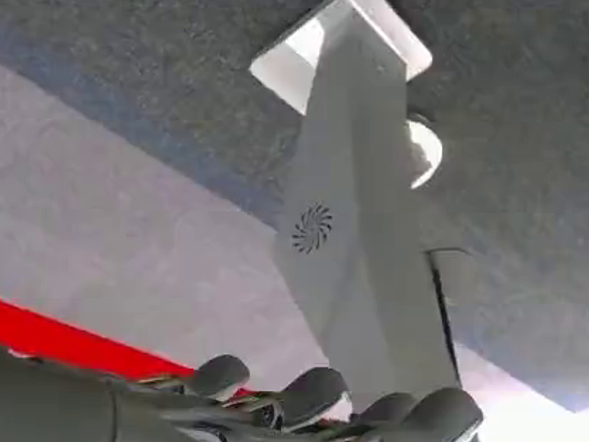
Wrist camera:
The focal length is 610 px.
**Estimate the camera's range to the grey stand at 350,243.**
I'd estimate 0.98 m.

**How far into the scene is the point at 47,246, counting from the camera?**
It's roughly 1.84 m from the lens.

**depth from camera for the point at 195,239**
Depth: 1.88 m.

